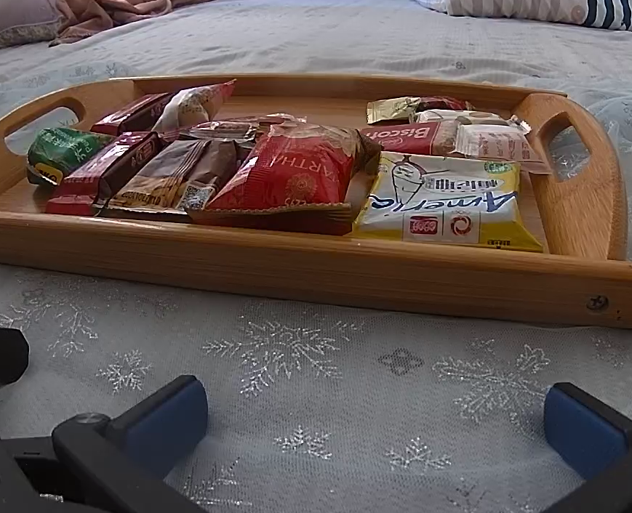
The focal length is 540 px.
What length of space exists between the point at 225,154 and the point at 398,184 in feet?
0.302

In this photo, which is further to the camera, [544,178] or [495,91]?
[495,91]

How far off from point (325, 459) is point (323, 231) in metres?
0.088

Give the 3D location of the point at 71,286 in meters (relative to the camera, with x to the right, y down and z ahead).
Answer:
(-0.102, 0.012, 0.210)

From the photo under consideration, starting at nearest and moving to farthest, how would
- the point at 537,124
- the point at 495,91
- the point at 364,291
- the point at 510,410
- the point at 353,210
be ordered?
the point at 510,410
the point at 364,291
the point at 353,210
the point at 537,124
the point at 495,91

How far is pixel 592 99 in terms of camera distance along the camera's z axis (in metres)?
0.401

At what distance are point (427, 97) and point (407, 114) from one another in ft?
0.091

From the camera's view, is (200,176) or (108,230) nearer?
(108,230)

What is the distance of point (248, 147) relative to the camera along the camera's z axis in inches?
10.81

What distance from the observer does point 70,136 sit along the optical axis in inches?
11.55

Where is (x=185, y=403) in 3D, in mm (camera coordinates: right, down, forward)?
(-32, 35, 125)

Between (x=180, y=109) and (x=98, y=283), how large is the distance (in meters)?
0.155

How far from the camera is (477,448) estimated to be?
0.433 ft

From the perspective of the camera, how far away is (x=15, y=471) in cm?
6.8

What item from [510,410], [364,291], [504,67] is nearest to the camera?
[510,410]

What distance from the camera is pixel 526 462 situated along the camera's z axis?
0.125 metres

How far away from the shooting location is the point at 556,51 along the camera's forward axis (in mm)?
692

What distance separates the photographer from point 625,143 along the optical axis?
0.305 meters

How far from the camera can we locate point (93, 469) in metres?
0.072

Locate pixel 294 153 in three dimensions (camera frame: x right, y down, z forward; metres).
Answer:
(-0.009, -0.040, 0.211)

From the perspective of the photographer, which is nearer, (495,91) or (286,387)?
(286,387)

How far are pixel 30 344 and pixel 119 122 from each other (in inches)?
7.76
